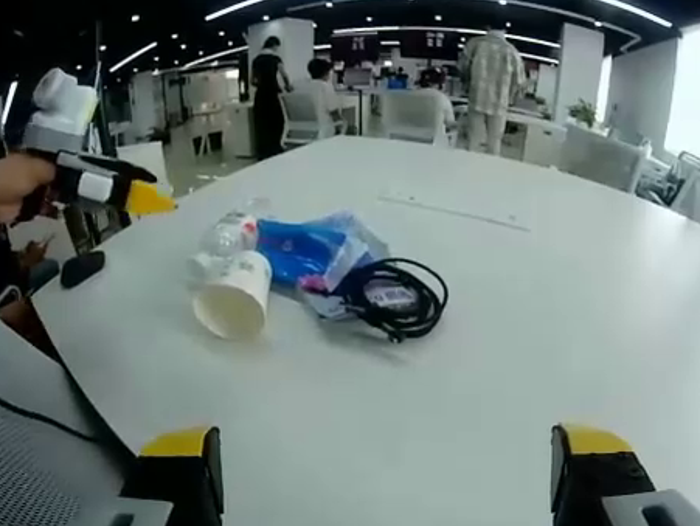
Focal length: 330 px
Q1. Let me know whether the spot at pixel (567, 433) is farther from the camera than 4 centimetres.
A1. Yep.

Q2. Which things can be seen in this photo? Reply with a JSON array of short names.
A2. ["table", "paper cup", "clear plastic bottle", "blue plastic packet", "coiled cable", "gripper jaws", "chairs", "people", "potted plant", "ceiling lights"]

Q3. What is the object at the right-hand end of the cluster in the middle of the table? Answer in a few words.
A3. A coiled black cable

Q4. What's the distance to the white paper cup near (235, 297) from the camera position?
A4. 29.4 centimetres.

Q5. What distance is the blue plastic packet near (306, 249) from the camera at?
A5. 38.8 centimetres.

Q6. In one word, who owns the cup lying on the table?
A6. Unknown

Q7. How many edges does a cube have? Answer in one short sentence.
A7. A cube has 12 edges.

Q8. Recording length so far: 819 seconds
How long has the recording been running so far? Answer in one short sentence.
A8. The recording has been running for 819 seconds.

